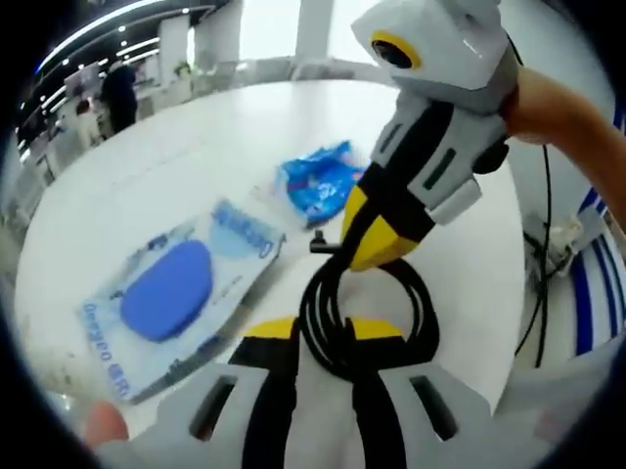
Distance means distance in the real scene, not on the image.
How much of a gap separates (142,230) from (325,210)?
22.5 cm

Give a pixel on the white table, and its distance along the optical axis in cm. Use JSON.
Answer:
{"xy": [166, 166], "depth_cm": 27.6}

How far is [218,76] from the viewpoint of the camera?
193.3cm

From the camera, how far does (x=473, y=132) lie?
0.071 metres

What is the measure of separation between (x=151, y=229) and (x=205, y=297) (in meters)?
0.132

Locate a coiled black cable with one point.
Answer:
(422,337)

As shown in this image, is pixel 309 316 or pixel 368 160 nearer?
pixel 309 316

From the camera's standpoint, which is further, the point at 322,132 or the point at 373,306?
the point at 322,132

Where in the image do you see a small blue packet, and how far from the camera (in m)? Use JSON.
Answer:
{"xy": [318, 181], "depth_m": 0.243}

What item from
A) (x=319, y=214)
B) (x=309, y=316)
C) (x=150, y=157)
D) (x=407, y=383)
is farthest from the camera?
(x=150, y=157)

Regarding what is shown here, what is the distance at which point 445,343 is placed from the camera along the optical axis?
0.439 feet

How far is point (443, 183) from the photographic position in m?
0.087

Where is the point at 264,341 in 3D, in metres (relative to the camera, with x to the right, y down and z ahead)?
(-0.024, 0.047, 0.076)

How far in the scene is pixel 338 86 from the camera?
3.128 ft

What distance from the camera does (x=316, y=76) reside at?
1.151 m

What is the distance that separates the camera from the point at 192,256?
0.520ft

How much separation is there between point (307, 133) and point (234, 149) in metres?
0.149

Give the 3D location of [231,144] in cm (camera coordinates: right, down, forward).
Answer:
(-16.4, -15.6, 33.2)

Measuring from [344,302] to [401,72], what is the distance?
0.535 feet

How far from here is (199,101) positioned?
2.117ft
